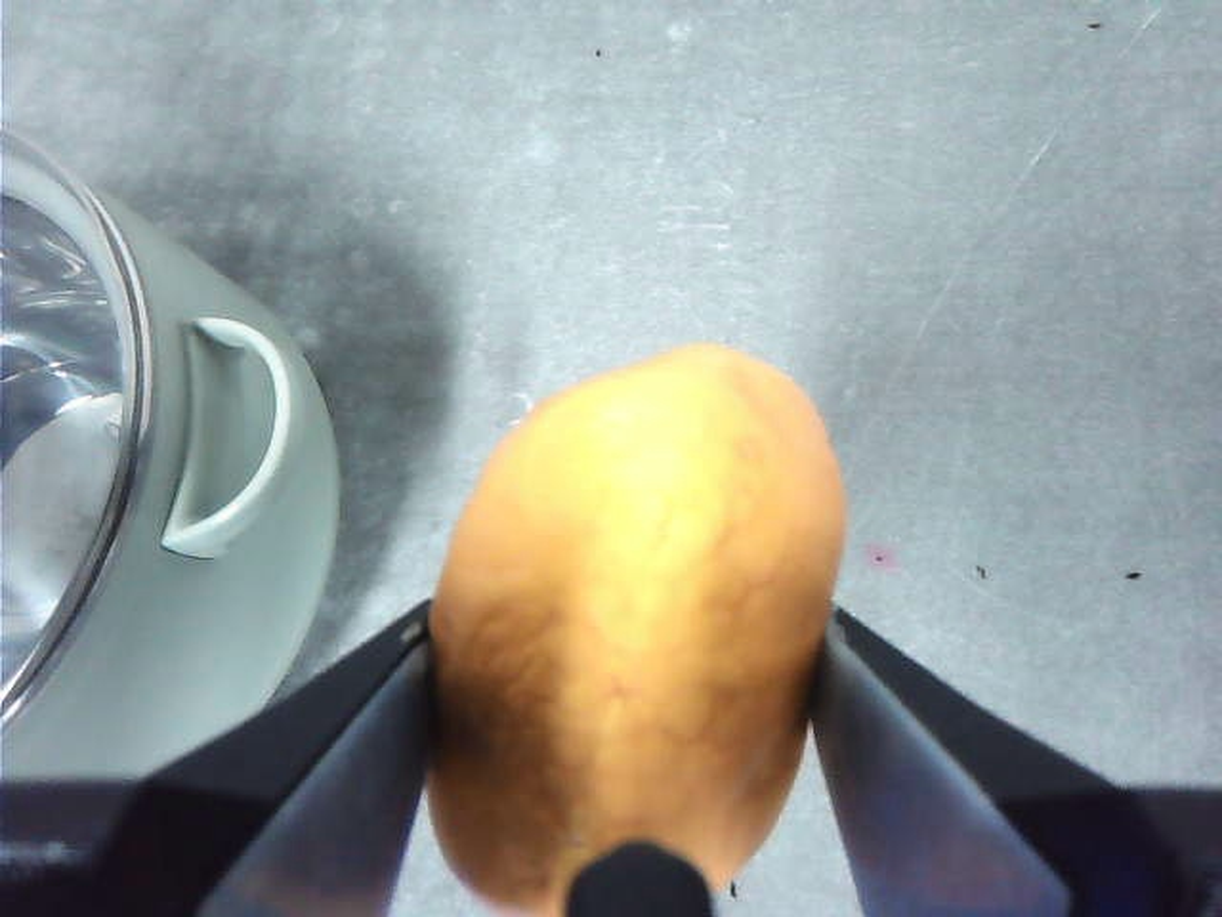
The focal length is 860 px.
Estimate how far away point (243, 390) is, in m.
0.274
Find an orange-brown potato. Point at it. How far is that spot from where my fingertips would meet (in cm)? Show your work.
Where the fingertips would meet: at (625, 622), depth: about 13.4 cm
Orange-brown potato: at (640, 593), depth: about 9.6 cm
Ahead = object depth - fingertip depth = 9.6 - 13.4 = -3.8 cm
Right of the fingertips: about 0.2 cm
Down from the fingertips: about -1.1 cm
Total distance = sqrt(ahead^2 + right^2 + down^2) = sqrt((-3.8)^2 + 0.2^2 + (-1.1)^2) = 4.0 cm
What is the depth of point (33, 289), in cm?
32.2
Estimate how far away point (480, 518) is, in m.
0.110
